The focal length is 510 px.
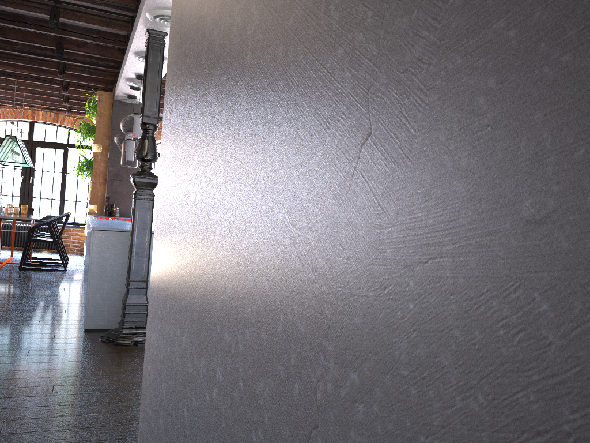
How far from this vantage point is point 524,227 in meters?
0.37

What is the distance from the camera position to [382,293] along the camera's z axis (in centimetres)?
53

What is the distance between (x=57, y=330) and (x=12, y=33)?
10.3 ft

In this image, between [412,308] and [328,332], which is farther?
[328,332]

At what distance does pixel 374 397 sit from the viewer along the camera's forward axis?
0.53 metres

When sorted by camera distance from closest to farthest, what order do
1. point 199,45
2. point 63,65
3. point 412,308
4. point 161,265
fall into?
point 412,308, point 199,45, point 161,265, point 63,65

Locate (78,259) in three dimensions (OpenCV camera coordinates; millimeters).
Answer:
(-3687, 595, 8684)

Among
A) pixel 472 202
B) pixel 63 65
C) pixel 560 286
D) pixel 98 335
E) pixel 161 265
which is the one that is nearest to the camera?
pixel 560 286

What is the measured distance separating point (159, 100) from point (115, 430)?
8.15ft

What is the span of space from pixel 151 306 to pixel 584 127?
2.00 meters

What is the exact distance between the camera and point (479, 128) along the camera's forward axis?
42 cm

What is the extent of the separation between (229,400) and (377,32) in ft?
2.44

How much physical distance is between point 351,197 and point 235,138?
557 millimetres

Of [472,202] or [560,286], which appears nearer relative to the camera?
[560,286]

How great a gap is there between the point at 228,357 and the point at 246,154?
411 millimetres

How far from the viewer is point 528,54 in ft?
1.23

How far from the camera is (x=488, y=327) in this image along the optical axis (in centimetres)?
39

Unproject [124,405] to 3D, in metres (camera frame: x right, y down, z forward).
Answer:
(-0.90, 0.95, 2.70)

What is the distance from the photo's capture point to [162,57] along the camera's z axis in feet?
13.0

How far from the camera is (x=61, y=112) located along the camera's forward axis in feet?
31.4

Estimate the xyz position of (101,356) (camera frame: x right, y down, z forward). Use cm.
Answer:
(-133, 90, 351)

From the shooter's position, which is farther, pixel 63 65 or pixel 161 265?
pixel 63 65

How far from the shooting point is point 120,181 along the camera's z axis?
6.96m
